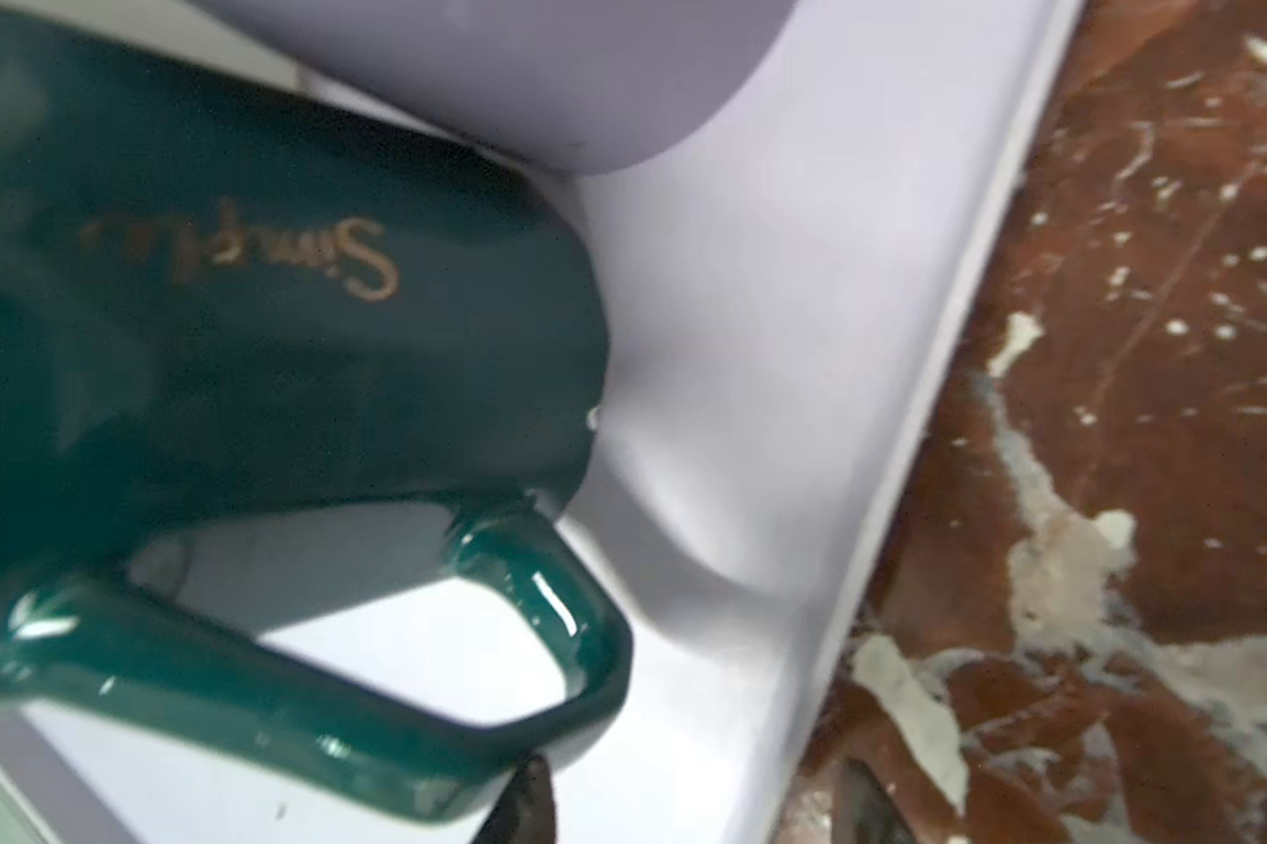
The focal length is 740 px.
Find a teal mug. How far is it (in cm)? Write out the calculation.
Location: (69, 300)
Edge pixels: (94, 712), (173, 62)
Span in the image = sqrt((173 - 94)^2 + (712 - 62)^2) = 655 px
Actual span ≈ 6.7 cm
Distance from the camera = focal length * actual span / span in the image = 740 * 6.7 / 655 = 7.6 cm
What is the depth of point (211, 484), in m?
0.08
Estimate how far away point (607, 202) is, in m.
0.14
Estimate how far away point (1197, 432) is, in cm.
10.6
